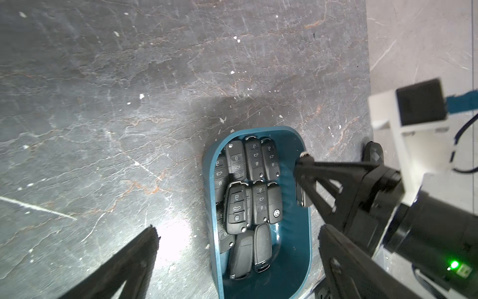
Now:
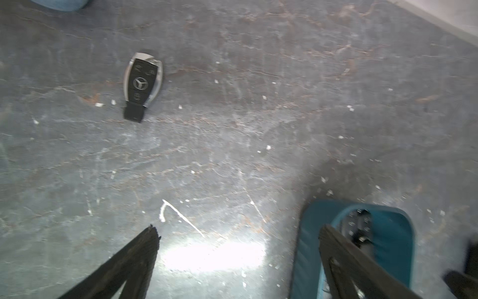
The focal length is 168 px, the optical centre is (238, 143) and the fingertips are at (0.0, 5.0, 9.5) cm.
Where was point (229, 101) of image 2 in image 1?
[58, 43]
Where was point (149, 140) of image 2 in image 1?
out of view
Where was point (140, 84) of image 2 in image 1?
out of view
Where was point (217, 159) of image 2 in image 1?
[65, 123]
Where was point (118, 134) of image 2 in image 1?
out of view
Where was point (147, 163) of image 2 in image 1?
out of view
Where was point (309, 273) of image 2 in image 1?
[209, 212]
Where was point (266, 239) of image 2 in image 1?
[167, 196]
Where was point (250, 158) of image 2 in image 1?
[118, 113]
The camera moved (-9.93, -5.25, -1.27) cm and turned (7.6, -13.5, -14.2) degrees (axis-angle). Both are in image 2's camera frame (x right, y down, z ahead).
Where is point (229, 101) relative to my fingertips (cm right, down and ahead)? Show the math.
Same point in image 1: (58, 43)
Lens distortion: small
Without the rotation = (58, 43) rotated by (-7.6, 13.5, 14.2) degrees = (154, 57)
Disparity in x = 154 - 229 = -75 px
Pixels from centre = 154 - 238 = -84 px
Depth = (focal length * move right - pixels from centre * move ahead) / disparity = (168 * (-9.93) - (-84) * (-1.27)) / (-75) = (-1668.24 - 106.68) / (-75) = -1774.92 / (-75) = 23.7 cm
Right of the camera ~ -1.2 cm
Down from the camera ~ -5.5 cm
Offset = (right, down, depth) - fingertips = (-1.2, -5.5, 23.7) - (0.0, 5.0, 9.5) = (-1.2, -10.5, 14.2) cm
Between the fingers? no
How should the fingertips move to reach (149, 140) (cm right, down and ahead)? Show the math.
Same point in image 1: out of view, so can't triangulate
Estimated depth ~ 20.4 cm
Right of the camera = (x - centre x) * depth / focal length = (149 - 238) * 20.4 / 168 = -10.8 cm
Down from the camera = (y - centre y) * depth / focal length = (140 - 143) * 20.4 / 168 = -0.4 cm
Offset = (right, down, depth) - fingertips = (-10.8, -0.4, 20.4) - (0.0, 5.0, 9.5) = (-10.8, -5.4, 10.9) cm
Between the fingers? no
